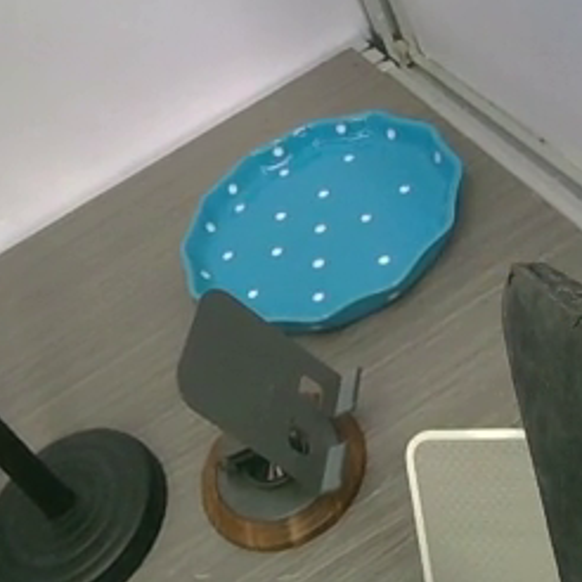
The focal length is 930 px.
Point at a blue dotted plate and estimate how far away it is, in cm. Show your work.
Pixel: (337, 211)
Endpoints: (193, 295), (454, 157)
Span in the image = √((454 - 193)² + (295 - 157)²) = 295 px
Physical span ≈ 19.3 cm
Distance = focal length × physical span / span in the image = 930 × 19.3 / 295 = 60.8 cm
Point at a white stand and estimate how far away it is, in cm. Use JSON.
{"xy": [479, 516], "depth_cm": 32.2}
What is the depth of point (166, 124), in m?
0.816
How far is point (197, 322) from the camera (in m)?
0.433
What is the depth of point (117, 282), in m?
0.680
